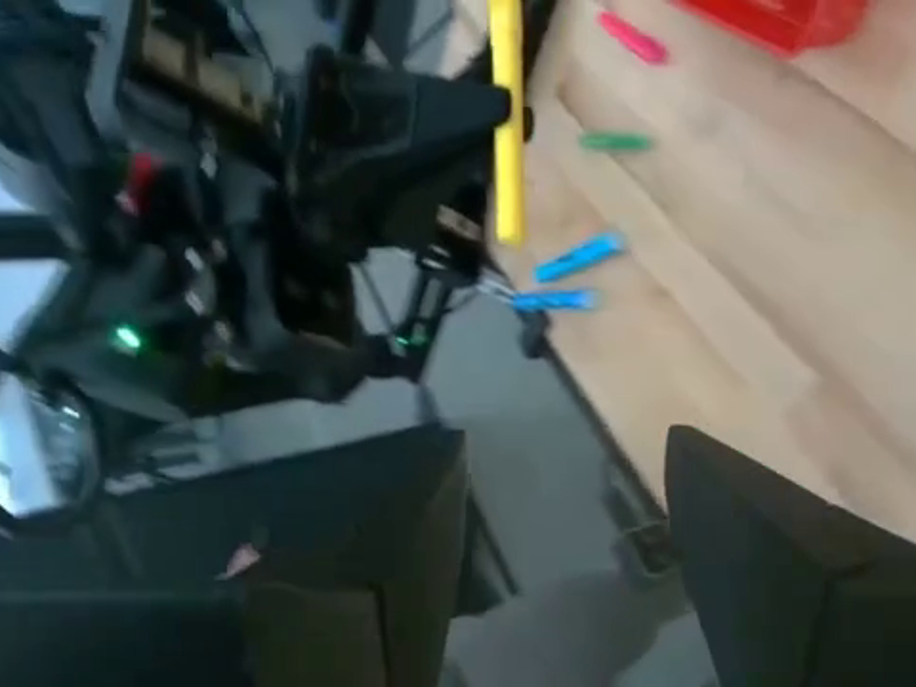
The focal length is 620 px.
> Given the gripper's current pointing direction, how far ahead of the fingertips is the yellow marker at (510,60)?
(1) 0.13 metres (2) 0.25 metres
(1)
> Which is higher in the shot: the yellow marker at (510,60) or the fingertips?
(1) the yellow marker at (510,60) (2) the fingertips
(1)
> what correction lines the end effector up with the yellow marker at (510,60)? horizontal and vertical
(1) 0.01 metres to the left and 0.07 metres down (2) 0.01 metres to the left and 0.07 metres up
(2)
